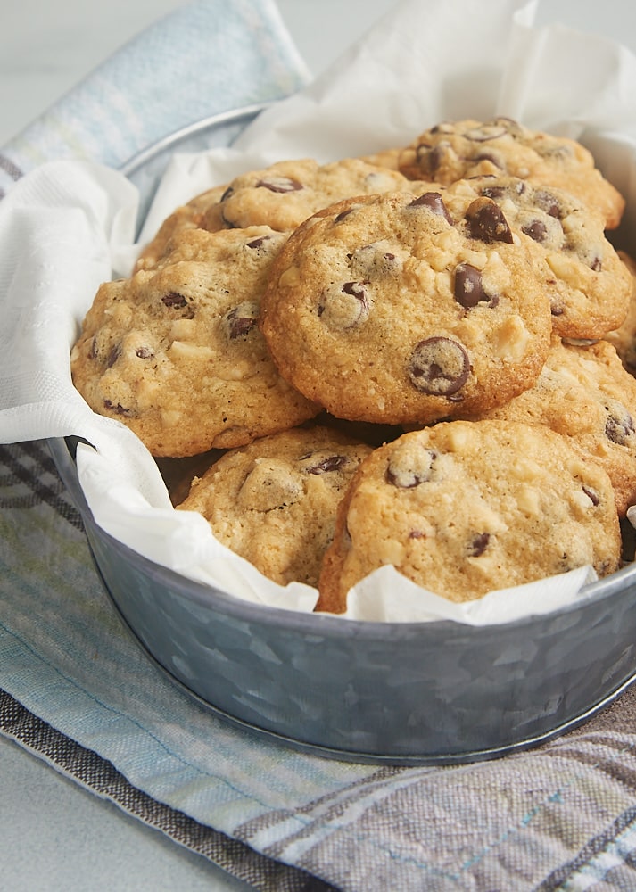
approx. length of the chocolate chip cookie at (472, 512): 67 millimeters
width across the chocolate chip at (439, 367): 15 millimeters
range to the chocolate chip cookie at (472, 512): 367 millimeters
